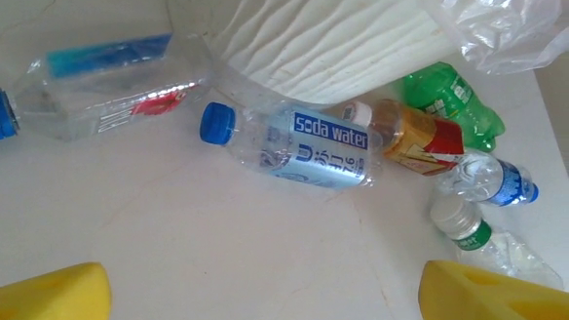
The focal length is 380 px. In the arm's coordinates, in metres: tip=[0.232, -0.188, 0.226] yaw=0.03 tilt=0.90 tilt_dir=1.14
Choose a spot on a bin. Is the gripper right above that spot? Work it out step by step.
Bin: pixel (316, 22)
Spot straight below the gripper: (119, 275)
Error right in the image ≈ 0.070 m
Error up in the image ≈ 0.139 m
Image right, in the arm's axes = (cos(yaw), sin(yaw)) = (cos(0.03), sin(0.03)) = (1.000, 0.030)
Image up, in the arm's axes = (-sin(yaw), cos(yaw)) = (-0.030, 1.000)
Move = error right * image right + error up * image up = 0.070 * (1.000, 0.030) + 0.139 * (-0.030, 1.000) = (0.066, 0.141) m
New position = tip + move = (0.232, -0.188) + (0.066, 0.141) = (0.298, -0.047) m
Length of the move = sqrt(0.066^2 + 0.141^2) = 0.156 m
Lined up (within 0.02 m)? 0.156 >= 0.02, so no
